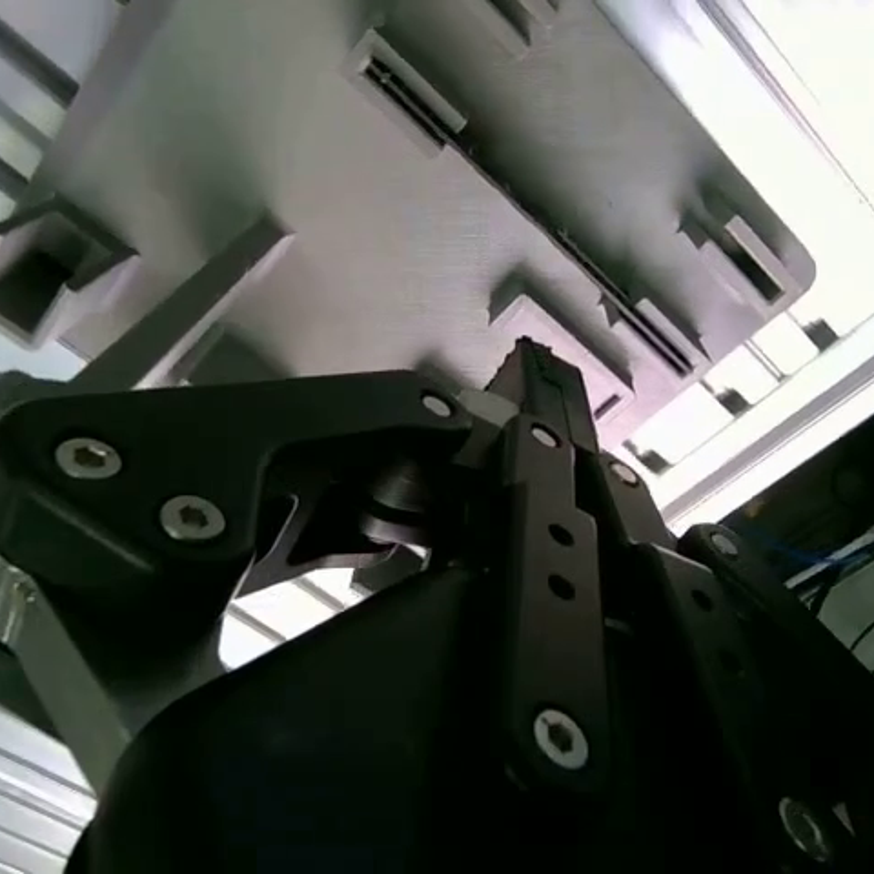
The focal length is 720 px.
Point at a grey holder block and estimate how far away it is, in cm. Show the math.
Location: (42, 268)
Endpoints: (0, 329), (88, 215)
Size in the image = √((88 - 0)² + (329 - 215)²) = 144 px
True size ≈ 4.8 cm
Distance = focal length × true size / size in the image = 720 × 4.8 / 144 = 24.0 cm
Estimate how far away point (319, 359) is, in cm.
26.8
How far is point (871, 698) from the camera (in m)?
0.097
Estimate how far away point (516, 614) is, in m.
0.078
